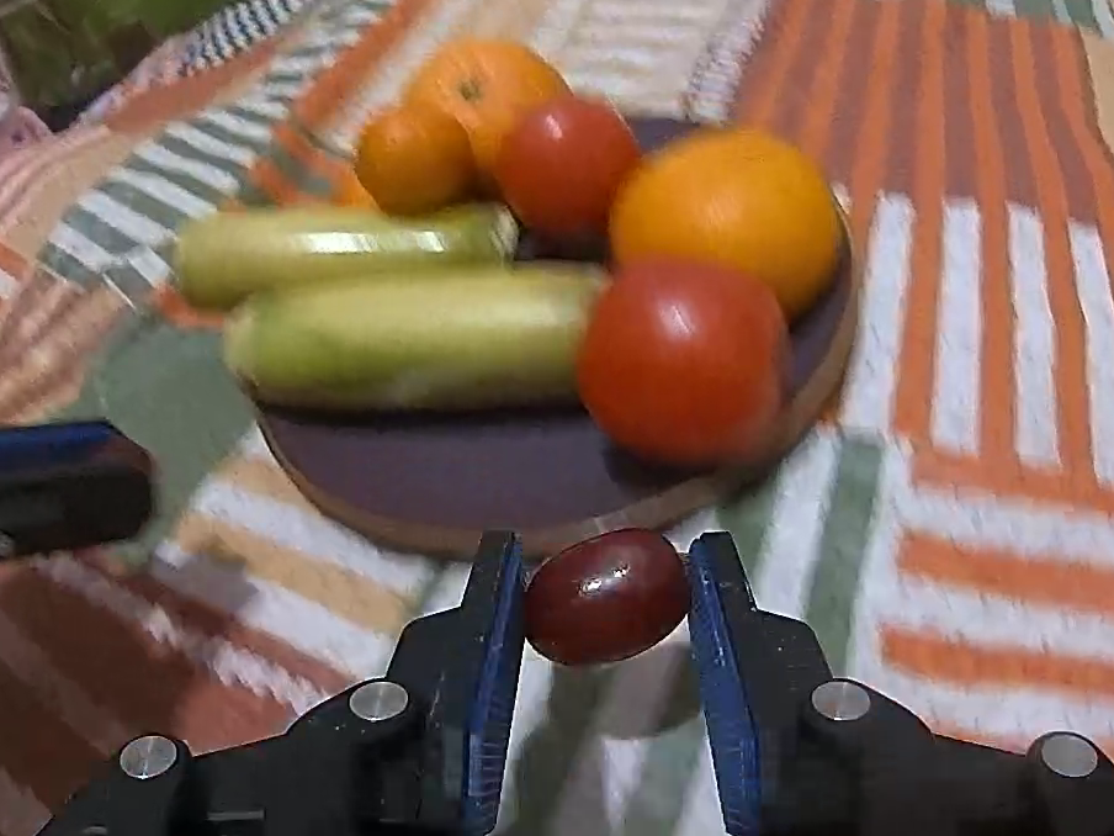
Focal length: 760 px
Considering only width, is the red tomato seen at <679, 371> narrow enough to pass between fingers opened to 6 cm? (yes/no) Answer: Yes
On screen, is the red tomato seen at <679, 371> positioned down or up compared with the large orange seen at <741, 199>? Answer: down
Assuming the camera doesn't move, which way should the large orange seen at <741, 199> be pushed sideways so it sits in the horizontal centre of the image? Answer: left
